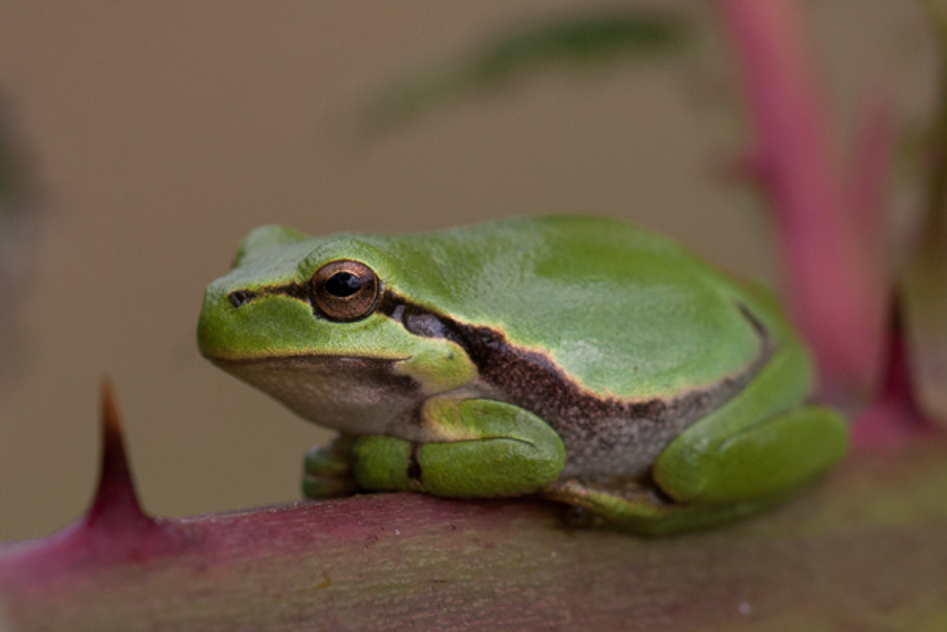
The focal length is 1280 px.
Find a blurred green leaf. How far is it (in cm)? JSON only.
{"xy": [529, 57], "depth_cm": 11.2}
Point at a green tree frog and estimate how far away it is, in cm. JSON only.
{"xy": [529, 368], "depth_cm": 8.1}
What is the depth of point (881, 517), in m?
0.075
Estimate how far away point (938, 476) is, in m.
0.076
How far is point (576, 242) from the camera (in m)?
0.085
